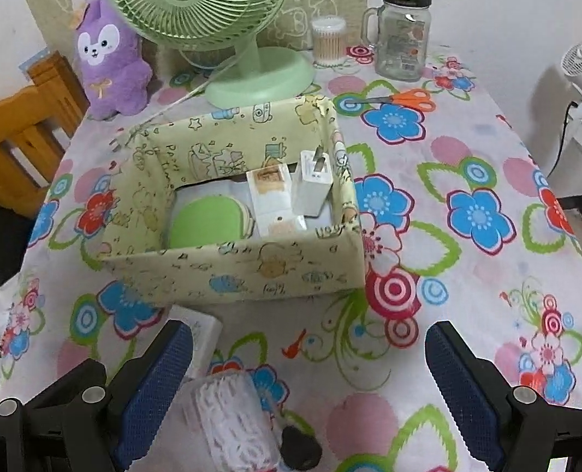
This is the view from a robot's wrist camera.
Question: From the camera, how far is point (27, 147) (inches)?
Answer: Estimated at 22.8 inches.

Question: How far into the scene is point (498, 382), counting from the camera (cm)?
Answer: It's roughly 7.1 centimetres from the lens.

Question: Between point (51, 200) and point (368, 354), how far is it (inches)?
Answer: 19.1 inches or so.

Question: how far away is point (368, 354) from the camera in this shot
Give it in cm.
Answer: Somewhere near 25.9 centimetres.

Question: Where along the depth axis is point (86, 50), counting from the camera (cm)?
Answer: Somewhere near 40.7 centimetres.

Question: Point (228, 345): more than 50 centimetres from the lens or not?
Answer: No

